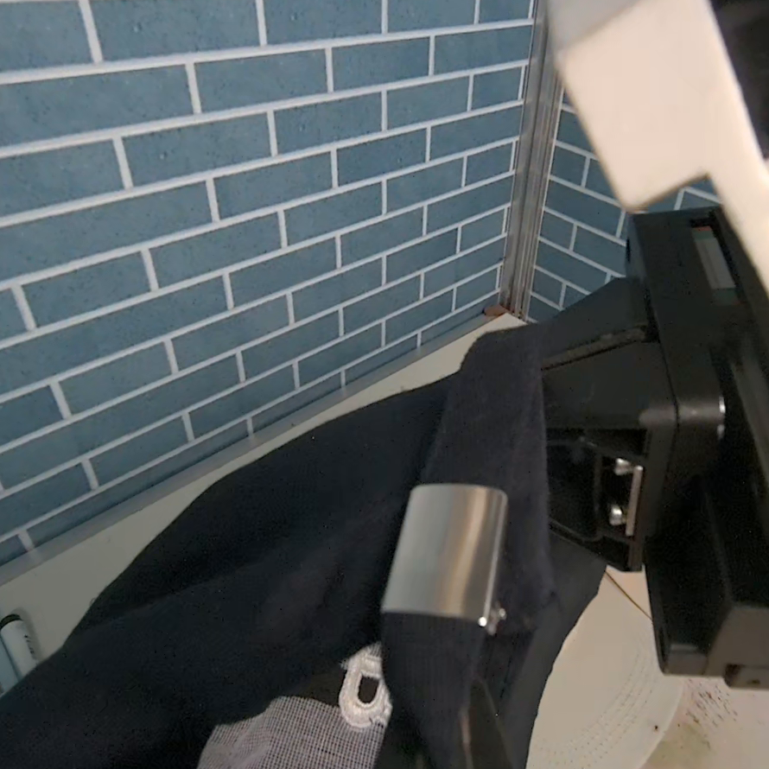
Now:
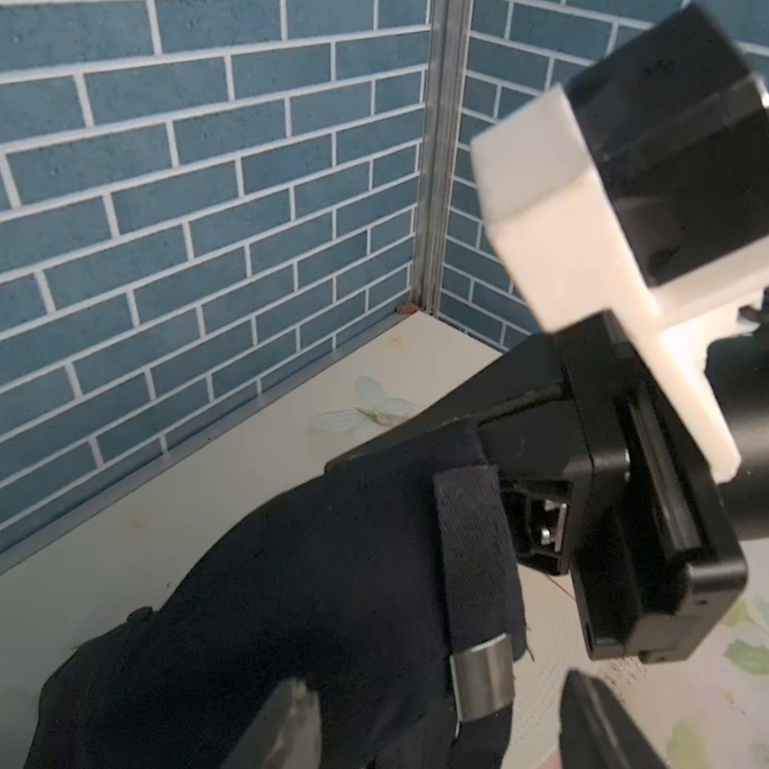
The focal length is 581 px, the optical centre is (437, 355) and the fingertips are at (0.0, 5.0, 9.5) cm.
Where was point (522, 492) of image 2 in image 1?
[589, 447]
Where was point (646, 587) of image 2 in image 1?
[739, 577]
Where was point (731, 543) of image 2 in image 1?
out of view
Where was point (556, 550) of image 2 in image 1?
[627, 534]
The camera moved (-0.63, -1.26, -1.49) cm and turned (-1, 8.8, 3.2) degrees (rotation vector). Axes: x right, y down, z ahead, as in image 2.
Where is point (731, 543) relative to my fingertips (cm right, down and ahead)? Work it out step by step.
In image 1: out of view, so can't triangulate
Depth ≈ 13.0 cm
Right of the camera ≈ 6.6 cm
Down from the camera ≈ 3.9 cm
Offset = (right, down, depth) − fingertips = (6.6, 3.9, 13.0) − (0.0, 5.0, 9.5) = (6.6, -1.1, 3.5) cm
Between the fingers? no
